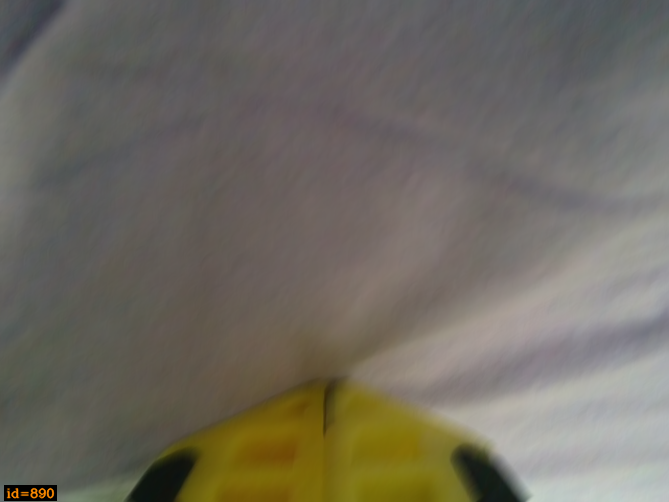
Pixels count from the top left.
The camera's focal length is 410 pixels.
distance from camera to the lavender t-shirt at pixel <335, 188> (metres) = 0.06
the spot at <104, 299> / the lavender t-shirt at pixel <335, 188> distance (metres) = 0.04
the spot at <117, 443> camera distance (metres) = 0.09
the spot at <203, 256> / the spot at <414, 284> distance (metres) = 0.04
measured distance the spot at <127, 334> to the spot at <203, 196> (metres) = 0.03
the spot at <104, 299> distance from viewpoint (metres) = 0.07
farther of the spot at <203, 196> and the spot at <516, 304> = spot at <516, 304>
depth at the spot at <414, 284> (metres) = 0.08
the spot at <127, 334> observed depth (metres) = 0.07
